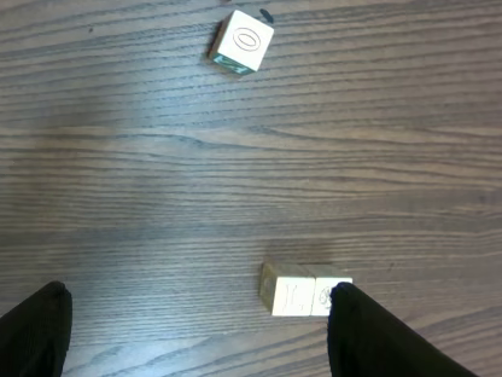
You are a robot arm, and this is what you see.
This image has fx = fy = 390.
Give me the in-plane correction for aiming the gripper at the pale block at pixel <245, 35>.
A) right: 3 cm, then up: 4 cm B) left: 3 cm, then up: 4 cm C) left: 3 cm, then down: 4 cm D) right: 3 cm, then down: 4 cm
A)
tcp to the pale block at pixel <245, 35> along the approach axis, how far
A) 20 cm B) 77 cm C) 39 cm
A)
